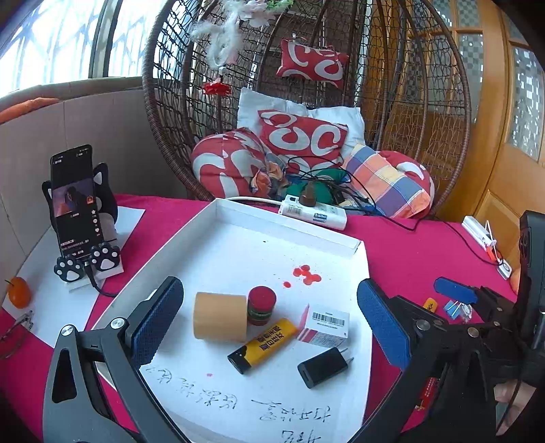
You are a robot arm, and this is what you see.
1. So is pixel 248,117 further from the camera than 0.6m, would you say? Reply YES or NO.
YES
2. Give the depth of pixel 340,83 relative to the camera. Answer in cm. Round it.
Approximately 77cm.
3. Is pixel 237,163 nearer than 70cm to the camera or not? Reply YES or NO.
YES
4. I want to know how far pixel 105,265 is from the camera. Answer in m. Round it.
Maybe 0.20m.
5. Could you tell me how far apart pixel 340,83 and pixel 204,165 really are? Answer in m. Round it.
That's roughly 0.78m.
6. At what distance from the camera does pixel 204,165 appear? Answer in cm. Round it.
Pixel 204,165 sits about 42cm away.
